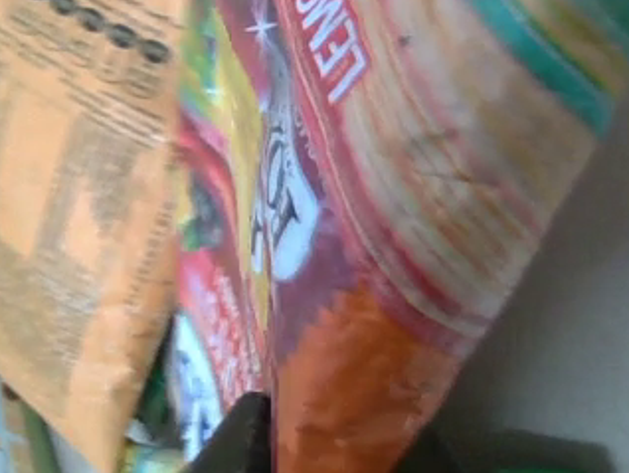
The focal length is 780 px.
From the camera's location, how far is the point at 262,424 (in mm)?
84

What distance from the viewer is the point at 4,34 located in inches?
7.18

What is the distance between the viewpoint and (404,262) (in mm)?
70

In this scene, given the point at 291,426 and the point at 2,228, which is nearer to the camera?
the point at 291,426

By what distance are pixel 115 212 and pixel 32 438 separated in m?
0.20

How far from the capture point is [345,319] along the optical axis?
0.237ft

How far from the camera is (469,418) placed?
0.15 meters

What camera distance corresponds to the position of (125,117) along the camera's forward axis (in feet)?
0.57

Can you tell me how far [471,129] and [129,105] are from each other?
0.395 feet

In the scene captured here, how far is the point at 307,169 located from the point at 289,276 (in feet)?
0.04

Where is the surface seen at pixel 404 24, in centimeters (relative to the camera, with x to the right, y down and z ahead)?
(0.9, -2.1, 7.6)

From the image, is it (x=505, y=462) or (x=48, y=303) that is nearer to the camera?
(x=505, y=462)

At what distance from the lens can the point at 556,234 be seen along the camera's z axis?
0.401 feet

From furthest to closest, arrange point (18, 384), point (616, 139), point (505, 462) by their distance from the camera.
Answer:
1. point (18, 384)
2. point (505, 462)
3. point (616, 139)

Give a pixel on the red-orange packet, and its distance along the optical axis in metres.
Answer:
[347,196], 0.075 metres

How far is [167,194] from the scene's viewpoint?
6.97 inches

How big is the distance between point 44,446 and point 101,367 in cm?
15.8

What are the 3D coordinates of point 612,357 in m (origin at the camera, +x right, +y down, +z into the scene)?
(0.045, 0.018, 0.119)
